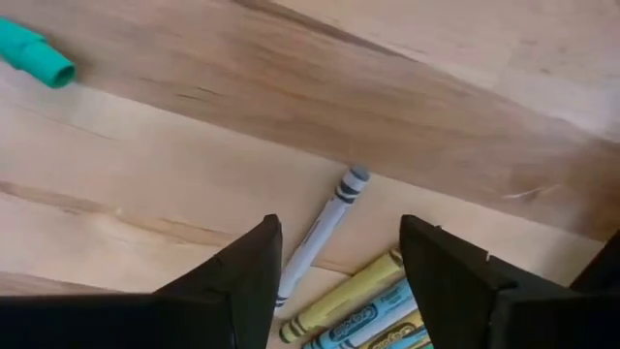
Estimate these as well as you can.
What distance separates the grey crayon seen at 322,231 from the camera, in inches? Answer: 5.4
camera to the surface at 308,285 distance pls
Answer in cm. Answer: 15.1
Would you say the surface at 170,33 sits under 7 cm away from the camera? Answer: No
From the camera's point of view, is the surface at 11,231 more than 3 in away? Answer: Yes
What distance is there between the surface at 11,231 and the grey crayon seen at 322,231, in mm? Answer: 126
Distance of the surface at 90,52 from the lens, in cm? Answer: 10.0
